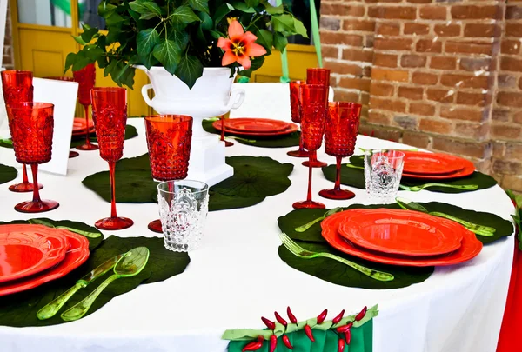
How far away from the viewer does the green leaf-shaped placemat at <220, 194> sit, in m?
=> 1.74 meters.
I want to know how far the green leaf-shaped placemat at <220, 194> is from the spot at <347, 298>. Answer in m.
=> 0.52 meters.
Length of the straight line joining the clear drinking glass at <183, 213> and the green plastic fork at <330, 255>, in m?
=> 0.25 meters.
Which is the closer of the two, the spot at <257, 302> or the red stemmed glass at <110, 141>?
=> The spot at <257, 302>.
